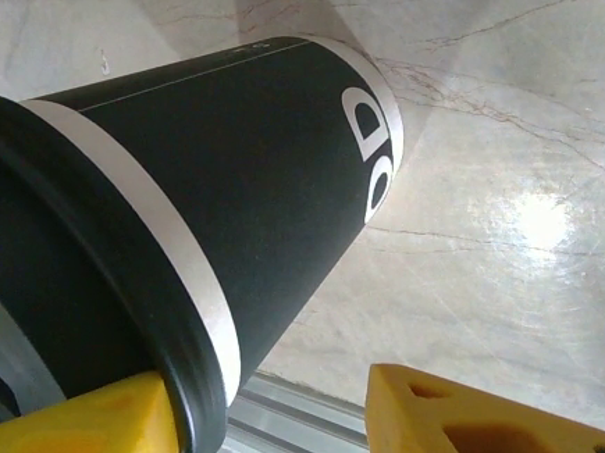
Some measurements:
How far off is the spot at x=353, y=154 from whoever took this picture?
Answer: 13.3 centimeters
Not the pixel distance, the real one: how far is the spot at x=11, y=168 from the spot at x=116, y=395?
Answer: 3.8 centimeters
Could you estimate how far the spot at x=134, y=243 is from the camera?
Answer: 8.2 centimeters
how far the spot at x=353, y=154 from the spot at x=132, y=129
Answer: 5.8 centimeters
How far is the spot at x=132, y=129 from where the picture was taken?
Answer: 9.4 centimeters
Based on this photo, what's the distance between the spot at x=175, y=402 and the spot at x=134, y=243?
Answer: 2.5 centimeters
depth check: the spot at x=175, y=402 vs the spot at x=238, y=70, which is farther
Answer: the spot at x=238, y=70
6 centimeters — is the spot at x=11, y=168 closer than that to the camera?
Answer: no
